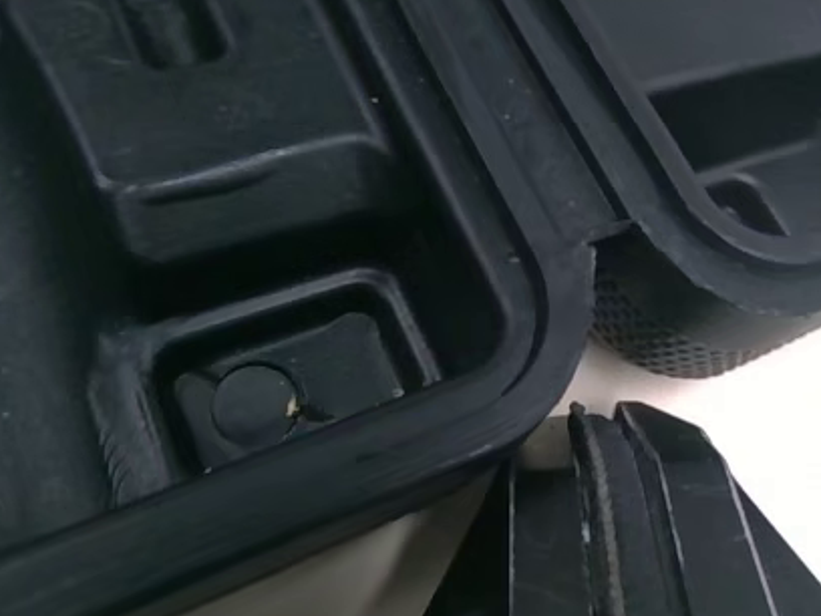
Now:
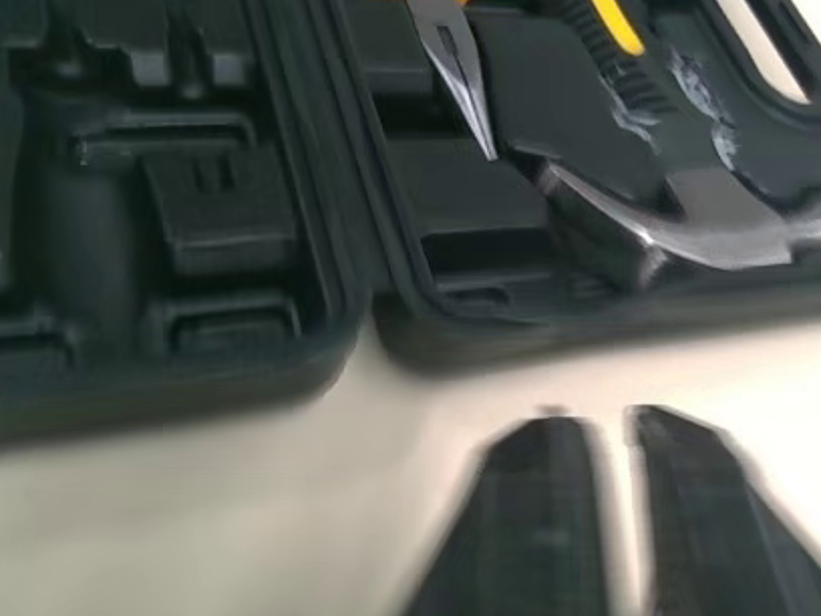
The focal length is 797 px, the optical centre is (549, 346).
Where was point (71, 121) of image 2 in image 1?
out of view
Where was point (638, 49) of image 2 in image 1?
out of view
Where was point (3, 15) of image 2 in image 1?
out of view
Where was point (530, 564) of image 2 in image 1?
on the gripper
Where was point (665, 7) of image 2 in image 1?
out of view
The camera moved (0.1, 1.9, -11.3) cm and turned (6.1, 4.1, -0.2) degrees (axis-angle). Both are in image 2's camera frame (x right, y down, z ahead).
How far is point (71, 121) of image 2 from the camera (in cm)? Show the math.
Same point in image 1: out of view, so can't triangulate
Estimated depth: about 19.0 cm
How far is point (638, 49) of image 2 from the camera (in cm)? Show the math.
Same point in image 1: out of view, so can't triangulate
Estimated depth: about 25.2 cm
